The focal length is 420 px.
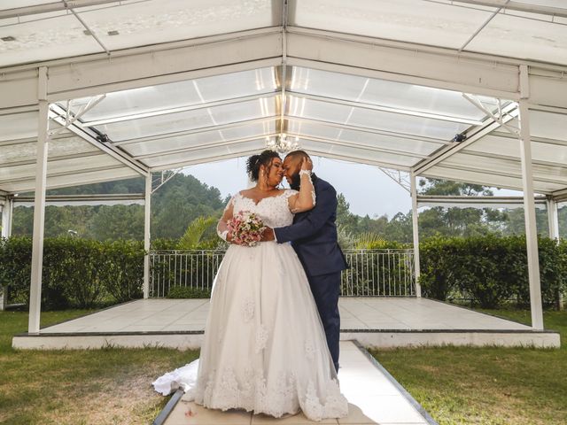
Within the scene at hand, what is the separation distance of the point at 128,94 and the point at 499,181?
27.6 ft

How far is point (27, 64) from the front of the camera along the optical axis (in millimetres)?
5281

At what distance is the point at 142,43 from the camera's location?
534 centimetres

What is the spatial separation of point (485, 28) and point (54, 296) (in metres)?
9.33

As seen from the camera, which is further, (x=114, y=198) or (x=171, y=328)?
(x=114, y=198)

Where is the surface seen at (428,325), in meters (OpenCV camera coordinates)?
(1.95, 1.52, 5.70)

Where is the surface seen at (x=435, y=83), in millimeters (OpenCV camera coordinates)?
(1961, -1664, 5453)

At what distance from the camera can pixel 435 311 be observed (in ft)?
23.7

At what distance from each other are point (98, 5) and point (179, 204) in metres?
24.8

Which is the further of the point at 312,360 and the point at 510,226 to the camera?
the point at 510,226

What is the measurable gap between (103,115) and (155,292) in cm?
520

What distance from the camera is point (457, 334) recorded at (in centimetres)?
519

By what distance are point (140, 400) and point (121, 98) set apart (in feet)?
14.4

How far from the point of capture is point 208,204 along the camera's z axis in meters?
30.2

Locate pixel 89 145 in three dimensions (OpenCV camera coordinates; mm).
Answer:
(-3435, -1187, 7496)

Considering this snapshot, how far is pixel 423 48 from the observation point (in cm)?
545

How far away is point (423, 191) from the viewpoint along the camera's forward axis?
98.9ft

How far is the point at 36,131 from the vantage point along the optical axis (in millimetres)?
6598

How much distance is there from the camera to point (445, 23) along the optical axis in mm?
4770

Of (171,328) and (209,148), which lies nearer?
(171,328)

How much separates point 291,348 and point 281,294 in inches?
13.7

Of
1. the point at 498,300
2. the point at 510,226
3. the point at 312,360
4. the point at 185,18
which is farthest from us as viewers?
the point at 510,226

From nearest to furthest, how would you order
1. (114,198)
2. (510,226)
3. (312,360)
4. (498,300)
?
(312,360) → (498,300) → (114,198) → (510,226)
